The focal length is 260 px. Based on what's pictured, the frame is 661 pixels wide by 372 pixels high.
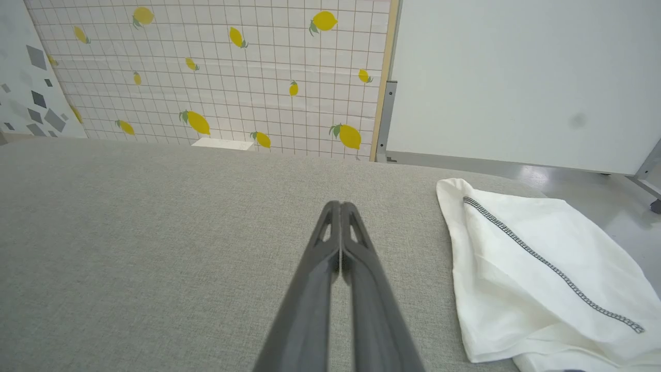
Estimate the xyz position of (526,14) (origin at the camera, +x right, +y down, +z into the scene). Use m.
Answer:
(0.646, -0.559, 0.795)

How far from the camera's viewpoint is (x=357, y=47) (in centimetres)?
76.7

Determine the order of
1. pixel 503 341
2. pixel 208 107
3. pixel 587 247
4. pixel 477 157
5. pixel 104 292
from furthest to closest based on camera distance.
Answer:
pixel 477 157 > pixel 208 107 > pixel 587 247 > pixel 104 292 > pixel 503 341

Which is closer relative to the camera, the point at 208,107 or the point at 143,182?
the point at 143,182

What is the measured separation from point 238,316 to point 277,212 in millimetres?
127

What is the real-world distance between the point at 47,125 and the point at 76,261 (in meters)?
1.40

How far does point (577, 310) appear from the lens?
19.9 cm

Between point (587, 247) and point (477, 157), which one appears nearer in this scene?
point (587, 247)

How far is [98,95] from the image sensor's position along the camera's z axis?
975 mm

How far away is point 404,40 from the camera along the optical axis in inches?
34.82

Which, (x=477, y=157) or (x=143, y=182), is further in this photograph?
(x=477, y=157)

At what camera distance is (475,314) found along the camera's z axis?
0.668ft

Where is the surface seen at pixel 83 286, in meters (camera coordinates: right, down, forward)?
(-0.216, 0.089, 0.213)

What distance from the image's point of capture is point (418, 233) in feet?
0.94

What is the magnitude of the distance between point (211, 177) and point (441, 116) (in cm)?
93.2

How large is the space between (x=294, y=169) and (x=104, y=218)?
24.2 centimetres

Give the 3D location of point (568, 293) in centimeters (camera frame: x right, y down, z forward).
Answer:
(21.0, 9.5, 21.3)

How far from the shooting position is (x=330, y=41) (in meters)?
0.77

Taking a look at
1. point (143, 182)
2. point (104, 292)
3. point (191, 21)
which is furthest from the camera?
point (191, 21)

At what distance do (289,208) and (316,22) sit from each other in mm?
673

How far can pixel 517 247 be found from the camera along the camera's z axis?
24.8 cm

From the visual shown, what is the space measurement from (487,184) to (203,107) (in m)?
0.95

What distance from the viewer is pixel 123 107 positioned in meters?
0.99
